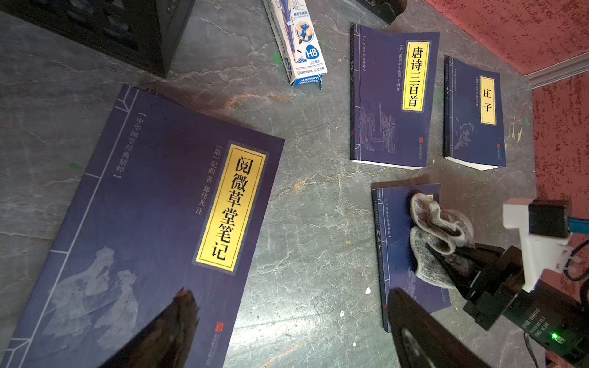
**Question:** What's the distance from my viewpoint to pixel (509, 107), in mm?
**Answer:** 514 millimetres

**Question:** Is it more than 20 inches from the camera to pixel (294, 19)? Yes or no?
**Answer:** no

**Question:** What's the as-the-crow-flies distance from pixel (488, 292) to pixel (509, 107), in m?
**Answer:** 0.501 metres

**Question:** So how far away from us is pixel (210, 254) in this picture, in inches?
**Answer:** 6.4 inches

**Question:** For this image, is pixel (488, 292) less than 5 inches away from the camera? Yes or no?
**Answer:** no

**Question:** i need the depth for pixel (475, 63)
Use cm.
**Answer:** 45.7 centimetres

